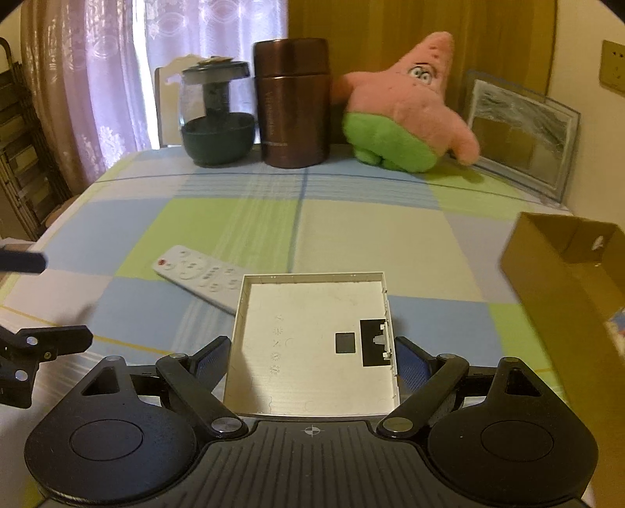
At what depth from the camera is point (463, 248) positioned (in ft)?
0.898

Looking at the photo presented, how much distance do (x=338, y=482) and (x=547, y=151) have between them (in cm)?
53.3

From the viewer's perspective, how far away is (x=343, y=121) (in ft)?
1.276

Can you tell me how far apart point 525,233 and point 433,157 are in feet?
0.657

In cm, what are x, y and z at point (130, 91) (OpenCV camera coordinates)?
(-90.0, -89.0, 105.0)

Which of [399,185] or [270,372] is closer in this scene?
[270,372]

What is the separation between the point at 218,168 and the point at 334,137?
0.195 meters

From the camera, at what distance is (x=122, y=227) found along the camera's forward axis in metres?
0.301

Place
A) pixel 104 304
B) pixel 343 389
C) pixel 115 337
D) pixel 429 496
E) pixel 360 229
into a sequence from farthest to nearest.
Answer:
1. pixel 360 229
2. pixel 104 304
3. pixel 115 337
4. pixel 343 389
5. pixel 429 496

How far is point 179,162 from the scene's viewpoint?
0.437m

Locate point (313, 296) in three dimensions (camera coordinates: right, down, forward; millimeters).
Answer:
(1, 14, 161)

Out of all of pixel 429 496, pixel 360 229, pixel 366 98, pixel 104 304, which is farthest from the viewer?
pixel 366 98

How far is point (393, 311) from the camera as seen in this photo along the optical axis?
0.217m

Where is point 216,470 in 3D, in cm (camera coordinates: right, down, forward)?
(-1.7, 3.6, 4.2)

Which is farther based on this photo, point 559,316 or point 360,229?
point 360,229

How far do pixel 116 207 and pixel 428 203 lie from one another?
41.5 cm

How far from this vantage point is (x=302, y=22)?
0.338 m

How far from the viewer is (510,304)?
217 mm

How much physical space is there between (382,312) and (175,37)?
147.2 cm

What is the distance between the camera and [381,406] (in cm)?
12.2

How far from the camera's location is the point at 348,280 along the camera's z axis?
16.4 cm

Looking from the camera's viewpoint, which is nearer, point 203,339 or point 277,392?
point 277,392

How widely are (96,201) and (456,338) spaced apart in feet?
1.612
